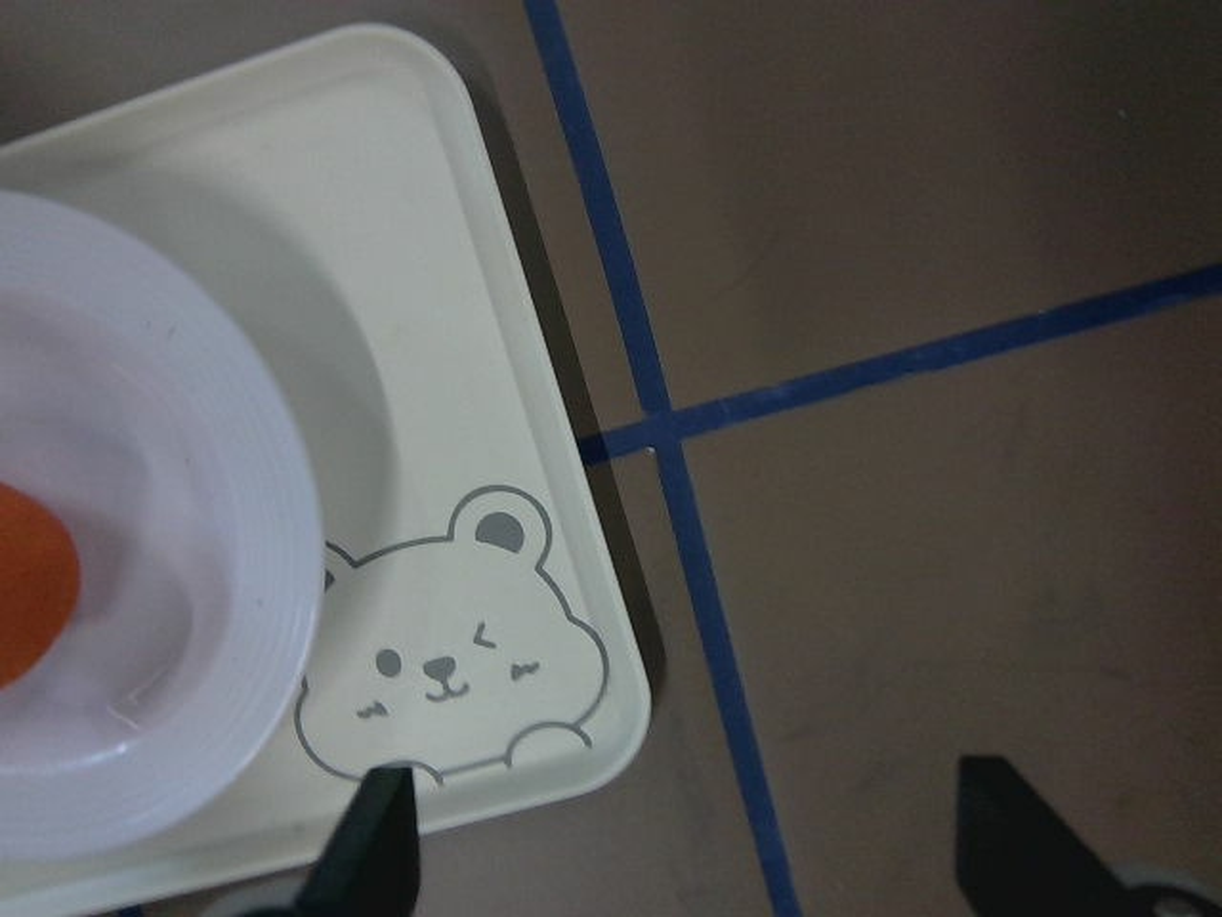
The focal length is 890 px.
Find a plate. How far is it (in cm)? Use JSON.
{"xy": [170, 556], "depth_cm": 31.2}
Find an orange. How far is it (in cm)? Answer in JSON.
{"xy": [29, 583], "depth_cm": 28.8}
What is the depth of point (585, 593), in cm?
30.7
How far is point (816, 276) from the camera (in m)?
0.290
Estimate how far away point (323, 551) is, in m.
0.305
